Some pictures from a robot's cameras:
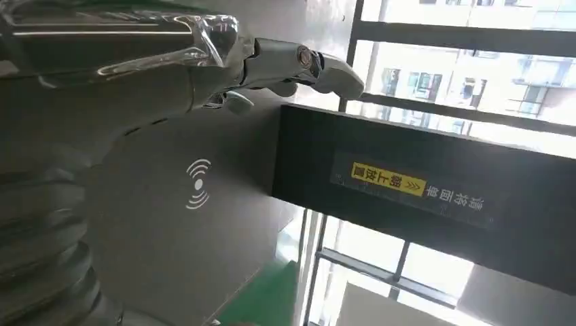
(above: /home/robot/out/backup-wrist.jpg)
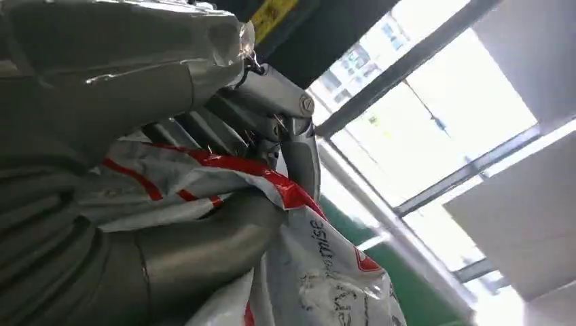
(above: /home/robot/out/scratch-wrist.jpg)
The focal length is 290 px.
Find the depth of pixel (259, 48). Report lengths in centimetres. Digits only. 29.0
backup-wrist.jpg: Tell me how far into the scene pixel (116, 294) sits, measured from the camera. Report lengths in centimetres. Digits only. 23.7
